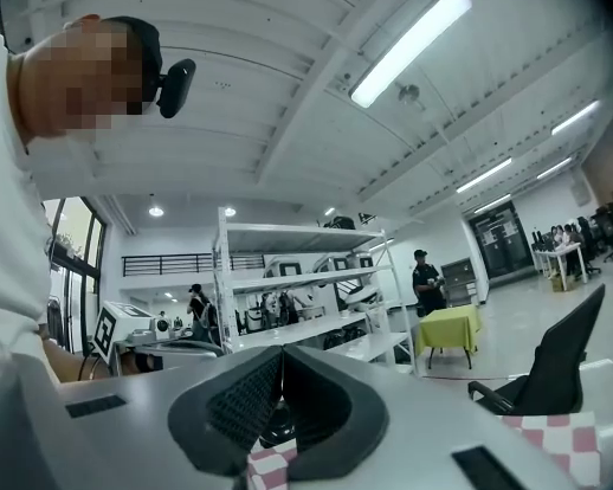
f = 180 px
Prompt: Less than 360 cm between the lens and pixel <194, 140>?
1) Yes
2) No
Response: 1) Yes

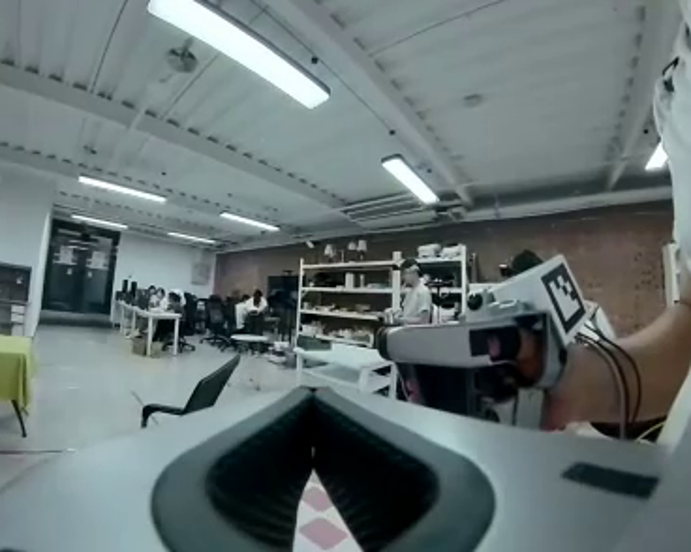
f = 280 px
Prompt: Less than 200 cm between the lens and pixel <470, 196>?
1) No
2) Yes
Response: 1) No

